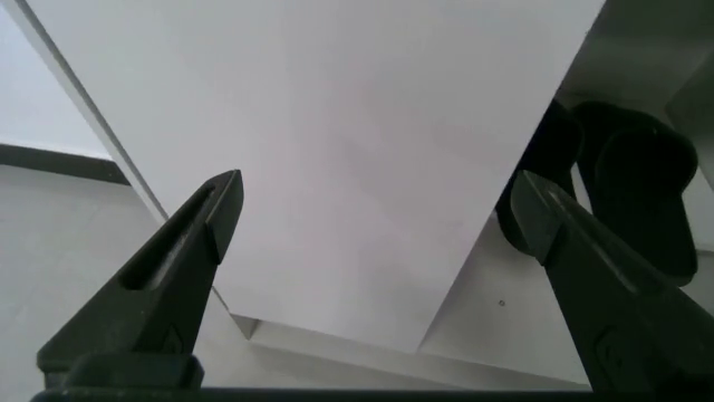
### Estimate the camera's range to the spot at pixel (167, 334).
3.0 inches.

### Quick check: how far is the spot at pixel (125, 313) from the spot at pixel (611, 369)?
3.9 inches.

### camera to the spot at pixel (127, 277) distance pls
3.0 inches.

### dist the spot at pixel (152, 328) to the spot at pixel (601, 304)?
3.7 inches.

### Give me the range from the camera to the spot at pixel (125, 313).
2.7 inches.

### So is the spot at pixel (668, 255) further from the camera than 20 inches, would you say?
No.

